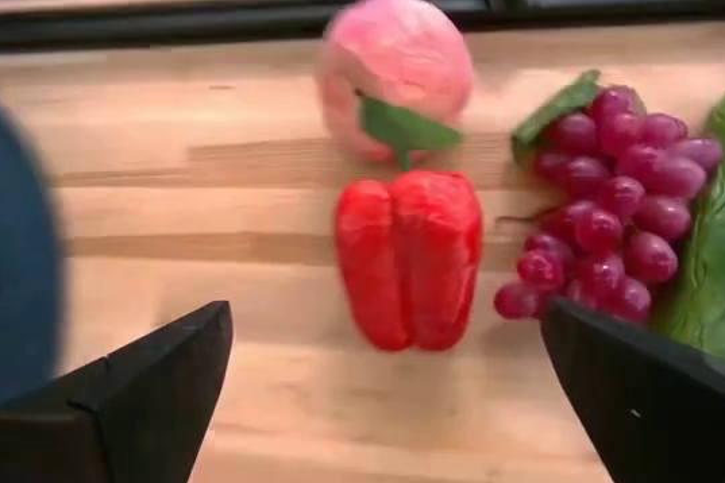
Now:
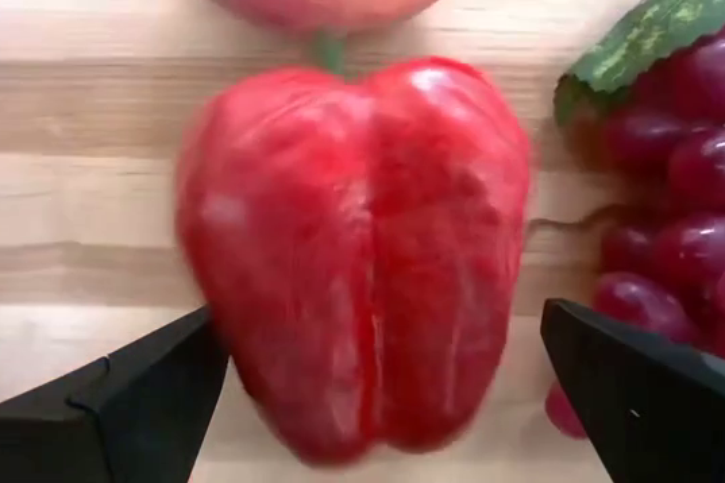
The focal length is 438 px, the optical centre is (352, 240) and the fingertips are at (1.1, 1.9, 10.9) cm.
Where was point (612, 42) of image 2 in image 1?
[532, 119]
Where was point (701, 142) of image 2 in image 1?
[567, 164]
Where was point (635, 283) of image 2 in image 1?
[546, 236]
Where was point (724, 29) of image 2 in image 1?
[576, 109]
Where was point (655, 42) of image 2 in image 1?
[546, 117]
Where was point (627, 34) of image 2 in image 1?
[537, 115]
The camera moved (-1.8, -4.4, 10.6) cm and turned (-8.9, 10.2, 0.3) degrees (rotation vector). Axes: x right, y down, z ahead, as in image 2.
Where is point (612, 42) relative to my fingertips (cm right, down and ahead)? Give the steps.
Match in image 1: (532, 119)
Lens distortion: small
Without the rotation = (532, 119) rotated by (8.9, -10.2, -0.3) degrees = (453, 50)
Parallax in x = 453 - 612 = -159 px
Pixels from centre = 453 - 352 = 101 px
Depth = (focal length * move right - pixels from centre * move ahead) / parallax = (438 * (-1.8) - 101 * 10.6) / (-159) = (-788.4 - 1070.6) / (-159) = -1859 / (-159) = 11.7 cm
Right of the camera = (x - centre x) * depth / focal length = (612 - 352) * 11.7 / 438 = 6.9 cm
Down from the camera = (y - centre y) * depth / focal length = (42 - 240) * 11.7 / 438 = -5.3 cm
From the fingertips = (right, down, depth) - fingertips = (6.9, -5.3, 11.7) - (1.1, 1.9, 10.9) = (5.8, -7.2, 0.8) cm
Between the fingers? no
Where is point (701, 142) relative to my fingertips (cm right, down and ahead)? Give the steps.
Match in image 1: (567, 164)
Lens distortion: small
Without the rotation = (567, 164) rotated by (8.9, -10.2, -0.3) degrees = (483, 98)
Parallax in x = 483 - 701 = -218 px
Pixels from centre = 483 - 352 = 131 px
Depth = (focal length * move right - pixels from centre * move ahead) / parallax = (438 * (-1.8) - 131 * 10.6) / (-218) = (-788.4 - 1388.6) / (-218) = -2177 / (-218) = 10.0 cm
Right of the camera = (x - centre x) * depth / focal length = (701 - 352) * 10.0 / 438 = 8.0 cm
Down from the camera = (y - centre y) * depth / focal length = (142 - 240) * 10.0 / 438 = -2.2 cm
From the fingertips = (right, down, depth) - fingertips = (8.0, -2.2, 10.0) - (1.1, 1.9, 10.9) = (6.9, -4.1, -0.9) cm
Between the fingers? no
